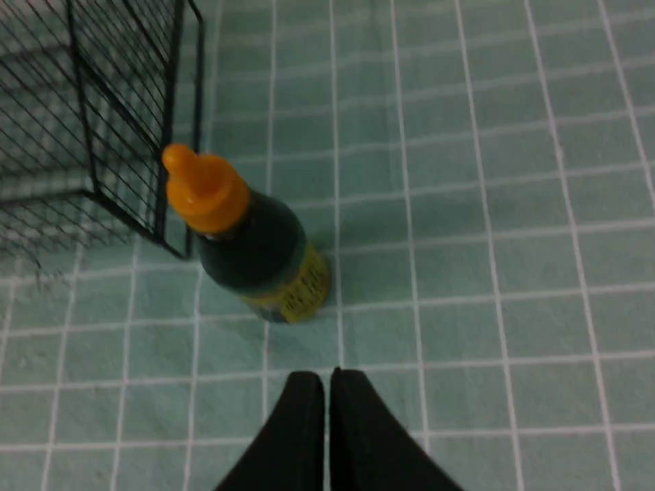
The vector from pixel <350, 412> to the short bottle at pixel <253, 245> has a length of 20.2 cm.
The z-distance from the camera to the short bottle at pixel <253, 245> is 29.3 cm.
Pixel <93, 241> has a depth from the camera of 44.6 cm.
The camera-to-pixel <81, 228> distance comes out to 45.0 cm.
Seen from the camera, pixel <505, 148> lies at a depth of 41.4 cm.
